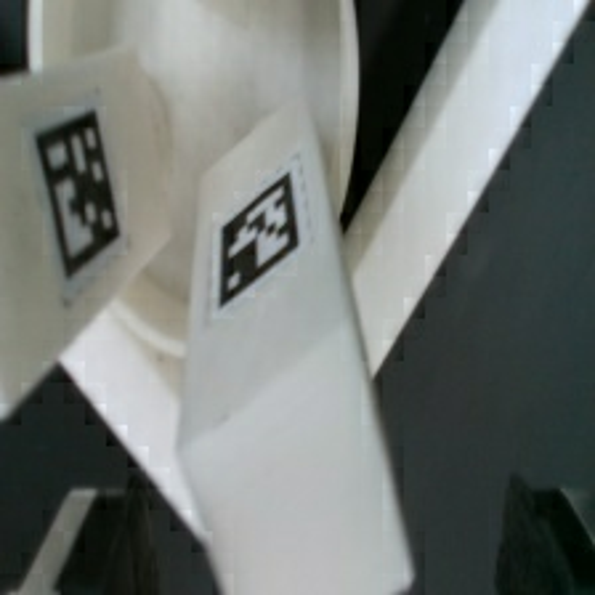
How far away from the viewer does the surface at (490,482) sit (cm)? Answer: 18.5 centimeters
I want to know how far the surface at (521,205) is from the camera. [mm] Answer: 162 millimeters
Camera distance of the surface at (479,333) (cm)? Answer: 17.2 centimeters
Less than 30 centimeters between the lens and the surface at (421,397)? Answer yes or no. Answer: yes
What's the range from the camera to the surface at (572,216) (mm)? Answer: 163 millimeters
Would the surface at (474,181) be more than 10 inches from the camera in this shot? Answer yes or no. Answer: no
